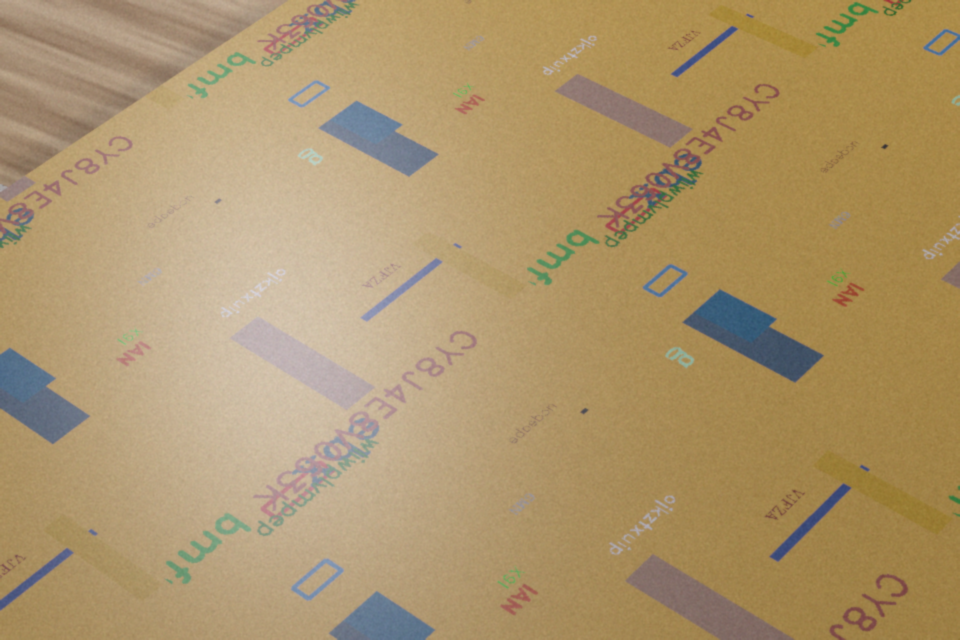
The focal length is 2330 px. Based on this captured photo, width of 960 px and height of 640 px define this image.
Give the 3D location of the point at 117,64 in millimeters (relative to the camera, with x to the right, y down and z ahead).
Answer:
(-87, -61, 556)

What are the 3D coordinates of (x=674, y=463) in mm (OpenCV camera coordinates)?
(32, 23, 378)

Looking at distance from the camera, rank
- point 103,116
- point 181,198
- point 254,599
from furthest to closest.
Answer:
1. point 103,116
2. point 181,198
3. point 254,599

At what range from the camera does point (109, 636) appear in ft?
1.175

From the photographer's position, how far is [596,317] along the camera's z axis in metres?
0.405

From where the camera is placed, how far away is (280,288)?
414 mm

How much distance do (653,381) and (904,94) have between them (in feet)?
0.300

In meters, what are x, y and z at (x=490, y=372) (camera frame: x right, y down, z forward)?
(0.002, 0.009, 0.396)

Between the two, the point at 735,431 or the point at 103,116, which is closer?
the point at 735,431

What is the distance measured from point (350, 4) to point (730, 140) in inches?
3.49

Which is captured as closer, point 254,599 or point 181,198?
point 254,599

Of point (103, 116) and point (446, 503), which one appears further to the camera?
point (103, 116)

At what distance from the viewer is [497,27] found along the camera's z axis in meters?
0.468

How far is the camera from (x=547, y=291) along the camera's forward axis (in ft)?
1.346

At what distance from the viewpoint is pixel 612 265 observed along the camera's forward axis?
1.359 ft

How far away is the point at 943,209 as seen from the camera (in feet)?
1.380

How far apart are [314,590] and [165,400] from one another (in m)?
0.051

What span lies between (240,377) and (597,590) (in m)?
0.077

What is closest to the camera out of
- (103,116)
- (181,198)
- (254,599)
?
(254,599)

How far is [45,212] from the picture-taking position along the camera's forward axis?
1.421ft

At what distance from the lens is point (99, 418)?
393 mm

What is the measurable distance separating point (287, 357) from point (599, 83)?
9.3cm

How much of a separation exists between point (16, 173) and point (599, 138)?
155mm
